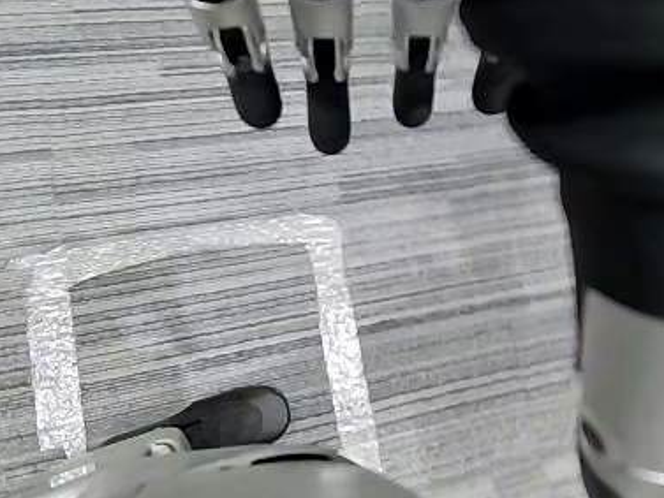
depth of the spot at (427, 303)
Answer:
~59.1 centimeters
depth of the spot at (287, 472)
Answer:
~18.1 centimeters
depth of the spot at (215, 301)
Answer:
~55.9 centimeters
depth of the spot at (453, 300)
Answer:
~59.6 centimeters
depth of the spot at (51, 108)
Answer:
~56.4 centimeters
